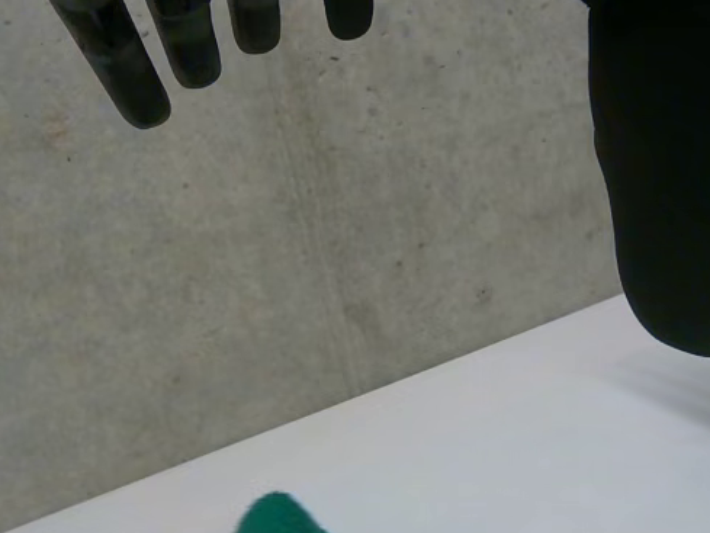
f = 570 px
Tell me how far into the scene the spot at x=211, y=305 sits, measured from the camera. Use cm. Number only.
68.7
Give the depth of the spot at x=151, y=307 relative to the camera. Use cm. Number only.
66.6
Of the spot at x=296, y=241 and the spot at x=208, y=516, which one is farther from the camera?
spot at x=296, y=241
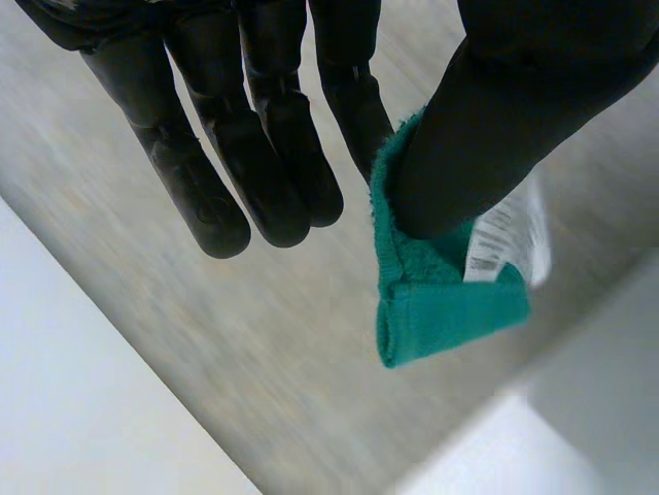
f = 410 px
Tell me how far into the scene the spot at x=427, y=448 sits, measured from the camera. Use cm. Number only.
57.6
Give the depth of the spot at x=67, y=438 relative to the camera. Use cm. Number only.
44.0
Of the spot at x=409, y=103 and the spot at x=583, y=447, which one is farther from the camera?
spot at x=409, y=103
